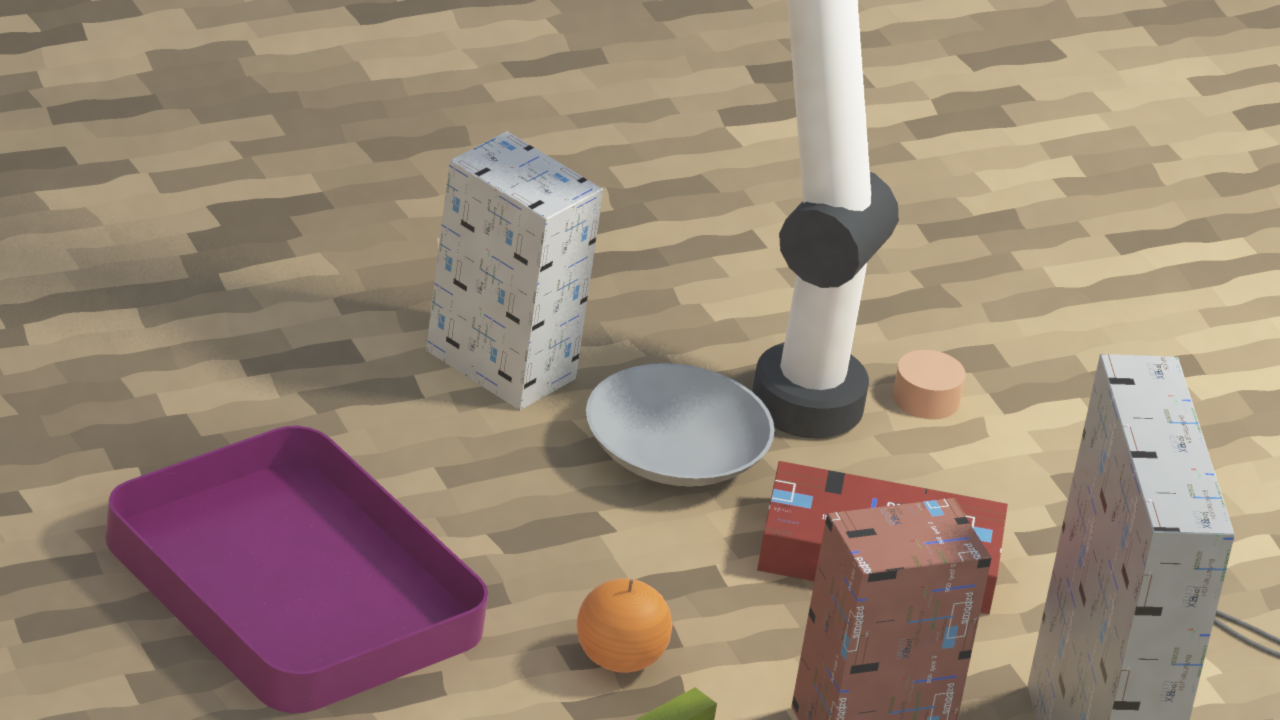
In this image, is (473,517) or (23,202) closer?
(473,517)

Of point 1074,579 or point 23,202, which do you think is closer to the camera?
point 1074,579

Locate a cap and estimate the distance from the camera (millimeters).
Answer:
[928,384], 3887 millimeters

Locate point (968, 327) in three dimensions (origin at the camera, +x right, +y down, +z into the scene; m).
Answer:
(0.255, -0.025, 4.002)

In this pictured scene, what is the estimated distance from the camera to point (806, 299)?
381.0 centimetres

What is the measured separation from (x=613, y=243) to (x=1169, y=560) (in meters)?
0.811

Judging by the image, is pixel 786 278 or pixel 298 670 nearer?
pixel 298 670

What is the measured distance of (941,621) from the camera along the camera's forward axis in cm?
350.4

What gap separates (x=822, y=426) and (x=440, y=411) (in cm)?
28.5

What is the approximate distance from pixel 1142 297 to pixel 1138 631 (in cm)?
72.8

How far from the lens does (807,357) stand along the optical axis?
383.6 cm

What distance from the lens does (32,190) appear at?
3.994 metres

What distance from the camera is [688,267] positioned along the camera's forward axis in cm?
402.1

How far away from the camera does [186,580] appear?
362.7cm

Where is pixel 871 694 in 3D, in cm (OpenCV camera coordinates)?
(15.8, 22.8, 352.4)

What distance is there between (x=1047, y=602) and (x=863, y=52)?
828mm

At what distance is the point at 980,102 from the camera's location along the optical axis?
13.998 feet

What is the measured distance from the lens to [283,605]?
11.869 feet
